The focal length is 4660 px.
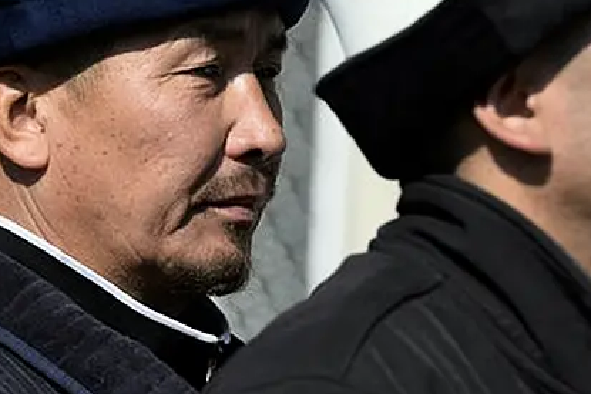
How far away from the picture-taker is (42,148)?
528cm

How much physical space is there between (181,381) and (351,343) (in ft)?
4.02

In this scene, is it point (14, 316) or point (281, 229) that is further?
point (281, 229)

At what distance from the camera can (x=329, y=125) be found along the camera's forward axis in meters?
11.3

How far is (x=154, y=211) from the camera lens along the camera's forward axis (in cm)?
517

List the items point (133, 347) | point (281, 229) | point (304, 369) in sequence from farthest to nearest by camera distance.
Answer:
point (281, 229) → point (133, 347) → point (304, 369)

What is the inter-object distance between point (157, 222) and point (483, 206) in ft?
4.11

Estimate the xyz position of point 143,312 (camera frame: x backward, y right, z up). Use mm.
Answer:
(-5108, -167, -126)

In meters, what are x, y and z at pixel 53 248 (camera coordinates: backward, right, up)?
(-5.19, -0.27, -0.06)

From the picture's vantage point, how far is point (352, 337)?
3.85 metres

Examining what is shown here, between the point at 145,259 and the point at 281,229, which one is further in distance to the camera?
the point at 281,229

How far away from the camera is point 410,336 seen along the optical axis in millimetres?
3885

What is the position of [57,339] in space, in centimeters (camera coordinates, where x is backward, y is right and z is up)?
(-502, -26, -15)

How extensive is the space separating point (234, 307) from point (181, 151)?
5.41 meters

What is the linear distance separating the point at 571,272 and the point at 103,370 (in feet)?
3.85

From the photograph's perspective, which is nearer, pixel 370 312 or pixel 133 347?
pixel 370 312

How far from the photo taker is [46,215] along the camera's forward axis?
5.24 m

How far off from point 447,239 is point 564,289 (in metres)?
0.12

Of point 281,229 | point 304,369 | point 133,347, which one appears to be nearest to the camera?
point 304,369

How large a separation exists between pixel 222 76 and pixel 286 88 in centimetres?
626

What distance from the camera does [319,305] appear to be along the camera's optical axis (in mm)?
3945

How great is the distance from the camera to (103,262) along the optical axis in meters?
5.18

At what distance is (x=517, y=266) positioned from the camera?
3.92 m
